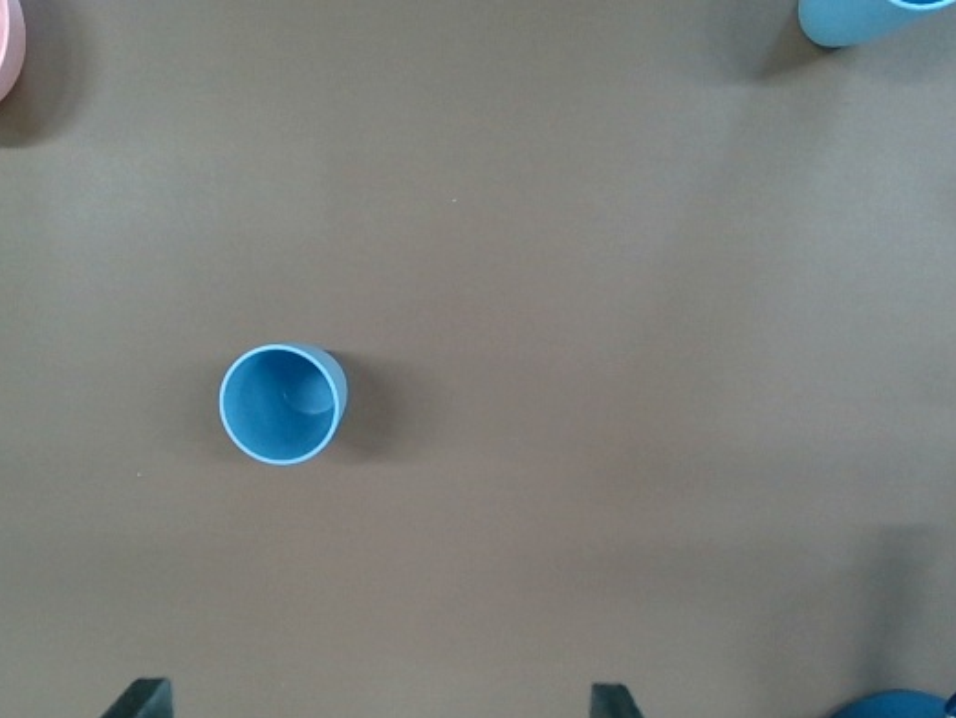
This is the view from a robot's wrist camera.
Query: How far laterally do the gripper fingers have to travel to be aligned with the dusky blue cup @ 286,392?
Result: left: 102 millimeters
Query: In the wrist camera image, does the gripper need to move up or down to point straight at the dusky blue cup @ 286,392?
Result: up
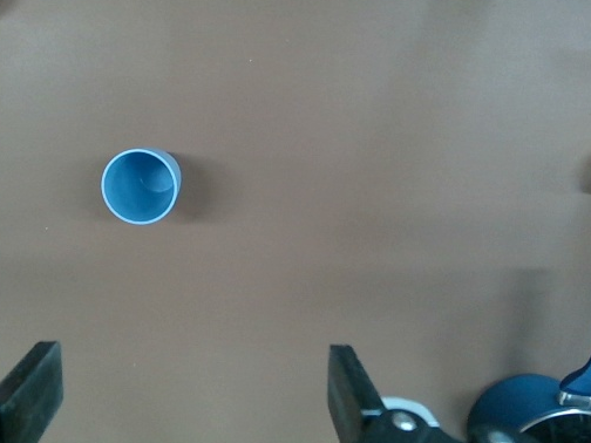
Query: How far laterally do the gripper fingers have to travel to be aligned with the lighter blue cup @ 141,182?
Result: left: 94 millimeters
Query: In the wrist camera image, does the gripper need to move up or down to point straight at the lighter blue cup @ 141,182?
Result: up
